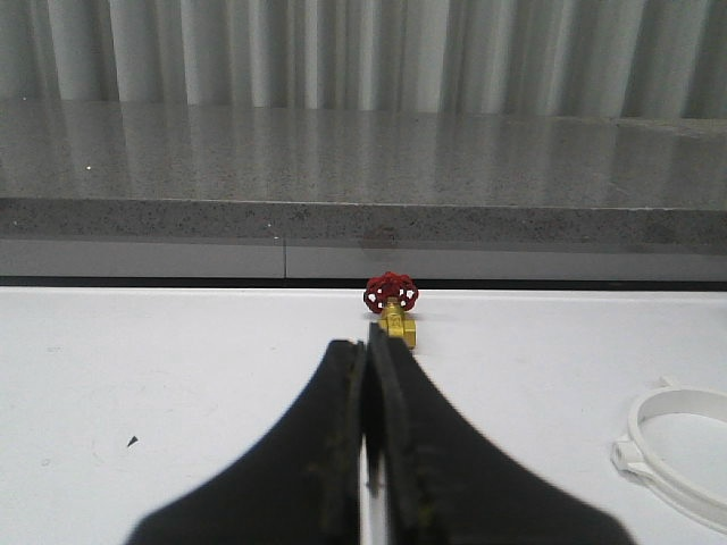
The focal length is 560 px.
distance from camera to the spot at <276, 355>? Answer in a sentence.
The depth at the spot at <276, 355> is 47.3cm.

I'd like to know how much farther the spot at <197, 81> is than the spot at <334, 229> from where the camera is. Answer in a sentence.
The spot at <197, 81> is more remote from the camera than the spot at <334, 229> by 46.1cm.

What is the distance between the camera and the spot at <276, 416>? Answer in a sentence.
The spot at <276, 416> lies at roughly 40.2cm from the camera.

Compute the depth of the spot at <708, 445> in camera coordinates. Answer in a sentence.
The depth at the spot at <708, 445> is 38.6cm.

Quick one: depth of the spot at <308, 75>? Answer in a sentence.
The spot at <308, 75> sits 101.0cm from the camera.

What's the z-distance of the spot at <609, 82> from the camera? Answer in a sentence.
The spot at <609, 82> is at a depth of 105.5cm.

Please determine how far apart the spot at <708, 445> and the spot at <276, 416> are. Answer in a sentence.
Measured in 3D, the distance from the spot at <708, 445> to the spot at <276, 416> is 30.1cm.

